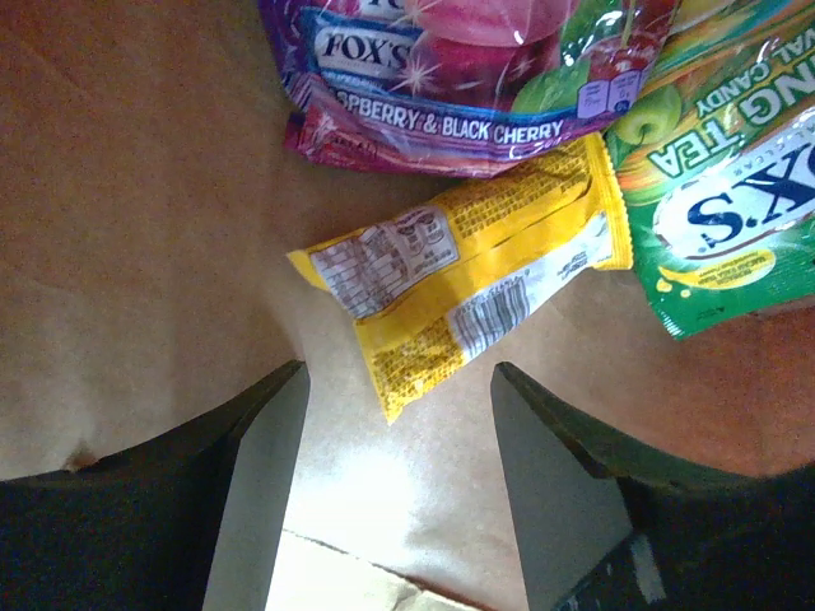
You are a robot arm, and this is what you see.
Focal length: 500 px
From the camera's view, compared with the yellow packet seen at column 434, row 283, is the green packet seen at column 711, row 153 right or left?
Right.
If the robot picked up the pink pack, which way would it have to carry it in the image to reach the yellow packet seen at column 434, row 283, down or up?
Down.
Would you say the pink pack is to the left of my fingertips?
No.
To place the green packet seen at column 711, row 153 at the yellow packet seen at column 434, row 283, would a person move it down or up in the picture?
Down.
